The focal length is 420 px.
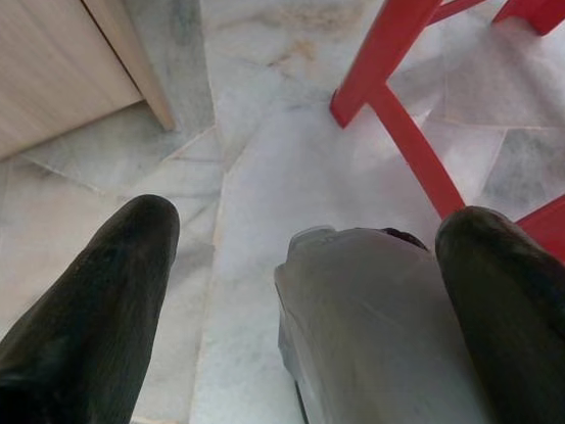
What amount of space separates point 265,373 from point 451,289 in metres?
0.462

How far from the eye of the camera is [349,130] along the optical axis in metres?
0.591

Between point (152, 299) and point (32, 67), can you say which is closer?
point (152, 299)

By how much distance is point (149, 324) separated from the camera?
0.258 feet

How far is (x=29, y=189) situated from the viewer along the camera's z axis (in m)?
0.576

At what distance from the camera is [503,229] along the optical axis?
8.3cm

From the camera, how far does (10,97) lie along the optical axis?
0.395 m

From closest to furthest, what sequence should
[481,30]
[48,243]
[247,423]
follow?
[247,423]
[48,243]
[481,30]

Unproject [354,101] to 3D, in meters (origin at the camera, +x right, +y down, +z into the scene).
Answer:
(0.089, -0.138, 0.524)

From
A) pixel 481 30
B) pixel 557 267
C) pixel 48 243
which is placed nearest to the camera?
pixel 557 267

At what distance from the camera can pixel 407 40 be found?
38.6 cm

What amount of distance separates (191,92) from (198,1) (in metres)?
0.156

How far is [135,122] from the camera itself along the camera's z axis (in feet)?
1.949

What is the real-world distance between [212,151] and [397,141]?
25.4 centimetres

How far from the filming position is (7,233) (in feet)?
1.843

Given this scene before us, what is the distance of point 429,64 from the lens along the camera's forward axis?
0.621 meters

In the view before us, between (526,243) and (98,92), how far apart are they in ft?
1.503

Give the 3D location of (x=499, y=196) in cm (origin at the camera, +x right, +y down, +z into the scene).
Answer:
(29.8, -2.1, 57.5)

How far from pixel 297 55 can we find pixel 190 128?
193 mm

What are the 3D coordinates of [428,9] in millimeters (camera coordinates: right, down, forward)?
(121, -167, 345)

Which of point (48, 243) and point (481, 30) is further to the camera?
point (481, 30)

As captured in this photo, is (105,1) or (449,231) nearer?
(449,231)

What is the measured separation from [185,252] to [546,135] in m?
0.535
